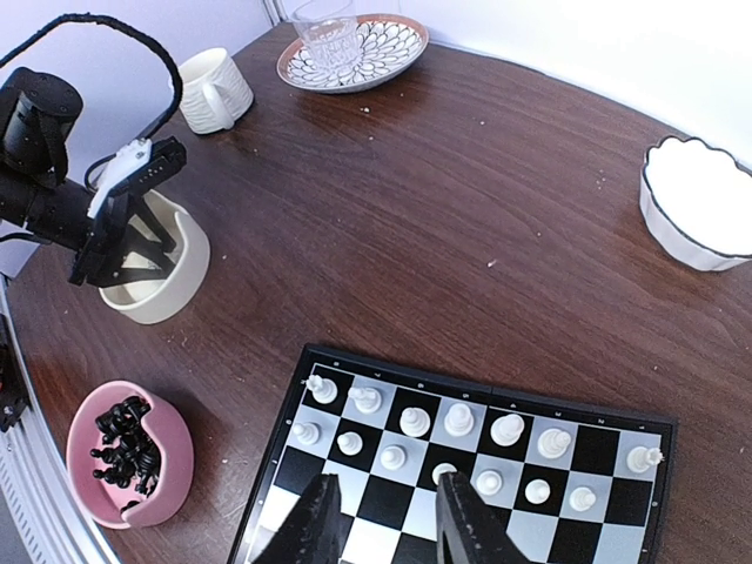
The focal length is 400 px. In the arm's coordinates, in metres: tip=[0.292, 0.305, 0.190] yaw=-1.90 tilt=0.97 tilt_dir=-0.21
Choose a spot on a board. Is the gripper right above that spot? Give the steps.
Board: pixel (388, 505)
Spot straight below the gripper: (434, 494)
Gap right in the picture ≈ -0.030 m
Gap up in the picture ≈ -0.007 m
Picture right, in the arm's axes = (cos(yaw), sin(yaw)) = (cos(-1.90), sin(-1.90)) = (-0.323, -0.946)
Picture up, in the arm's axes = (-sin(yaw), cos(yaw)) = (0.946, -0.323)
Move = gap right * picture right + gap up * picture up = -0.030 * (-0.323, -0.946) + (-0.007) * (0.946, -0.323) = (0.003, 0.031) m
Goal = tip + move = (0.292, 0.305) + (0.003, 0.031) = (0.295, 0.336) m
Distance to move = sqrt(0.003^2 + 0.031^2) = 0.031 m
Lined up (within 0.02 m)? 0.031 >= 0.02, so no
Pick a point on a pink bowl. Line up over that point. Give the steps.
Pink bowl: pixel (100, 498)
Spot straight below the gripper: (434, 494)
Gap right in the picture ≈ -0.285 m
Gap up in the picture ≈ -0.033 m
Picture right, in the arm's axes = (cos(yaw), sin(yaw)) = (cos(-1.90), sin(-1.90)) = (-0.323, -0.946)
Picture up, in the arm's axes = (-sin(yaw), cos(yaw)) = (0.946, -0.323)
Move = gap right * picture right + gap up * picture up = -0.285 * (-0.323, -0.946) + (-0.033) * (0.946, -0.323) = (0.061, 0.280) m
Goal = tip + move = (0.292, 0.305) + (0.061, 0.280) = (0.353, 0.585) m
Distance to move = sqrt(0.061^2 + 0.280^2) = 0.287 m
Lined up to begin with (within 0.02 m)? 0.287 >= 0.02, so no
